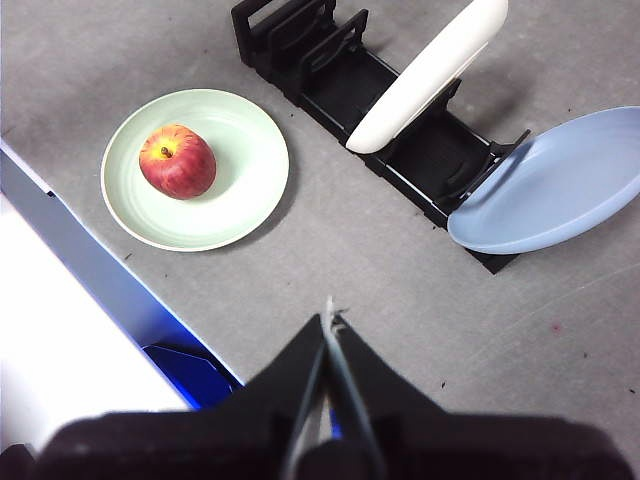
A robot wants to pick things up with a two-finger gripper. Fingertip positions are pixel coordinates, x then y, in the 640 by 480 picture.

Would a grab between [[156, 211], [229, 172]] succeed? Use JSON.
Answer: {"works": false, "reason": "slips"}

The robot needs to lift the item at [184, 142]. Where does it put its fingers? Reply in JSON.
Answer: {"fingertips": [[139, 184], [219, 147]]}

